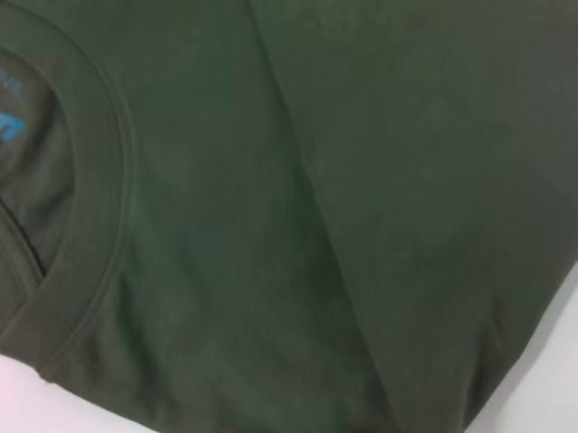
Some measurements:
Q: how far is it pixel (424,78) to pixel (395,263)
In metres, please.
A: 0.08 m
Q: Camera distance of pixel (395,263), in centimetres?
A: 22 cm
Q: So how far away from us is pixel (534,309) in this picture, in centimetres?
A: 21 cm
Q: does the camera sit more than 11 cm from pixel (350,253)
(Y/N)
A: Y
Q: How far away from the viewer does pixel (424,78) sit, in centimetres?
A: 23 cm
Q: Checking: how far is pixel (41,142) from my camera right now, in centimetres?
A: 24 cm
